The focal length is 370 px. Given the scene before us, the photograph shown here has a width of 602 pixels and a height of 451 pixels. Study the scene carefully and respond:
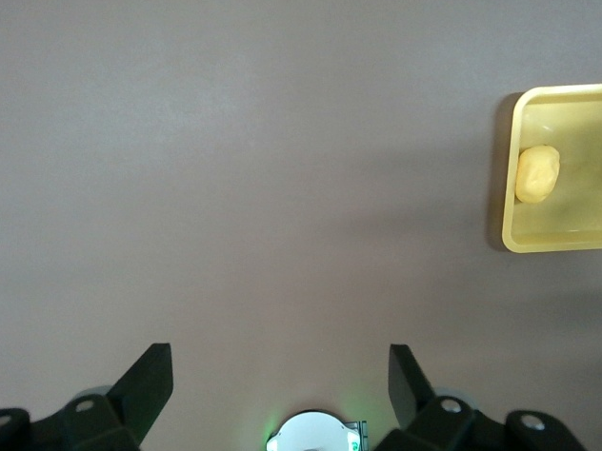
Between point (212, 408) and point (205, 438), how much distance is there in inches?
3.00

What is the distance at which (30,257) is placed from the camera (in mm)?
652

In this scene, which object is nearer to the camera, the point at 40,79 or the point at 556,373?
the point at 40,79

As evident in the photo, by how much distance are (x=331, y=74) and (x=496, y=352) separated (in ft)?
1.91

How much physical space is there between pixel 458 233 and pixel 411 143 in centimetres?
17.7

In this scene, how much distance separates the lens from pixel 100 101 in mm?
583

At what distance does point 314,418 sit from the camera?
71.9cm

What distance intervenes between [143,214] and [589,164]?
74.8 centimetres

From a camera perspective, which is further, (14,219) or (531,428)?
(14,219)

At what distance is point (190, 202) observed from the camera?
0.62 metres

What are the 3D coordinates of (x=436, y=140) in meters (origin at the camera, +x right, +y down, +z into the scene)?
(0.218, -0.137, 0.591)

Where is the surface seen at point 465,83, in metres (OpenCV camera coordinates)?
(0.255, -0.221, 0.568)

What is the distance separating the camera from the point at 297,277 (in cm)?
65.2

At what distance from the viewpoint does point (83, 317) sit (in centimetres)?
68.1

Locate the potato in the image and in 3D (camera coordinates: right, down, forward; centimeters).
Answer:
(537, 173), at (36.7, -8.0, 56.6)

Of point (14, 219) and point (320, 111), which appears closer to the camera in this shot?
point (320, 111)

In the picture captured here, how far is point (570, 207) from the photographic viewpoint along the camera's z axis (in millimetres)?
620

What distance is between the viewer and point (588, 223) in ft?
2.05
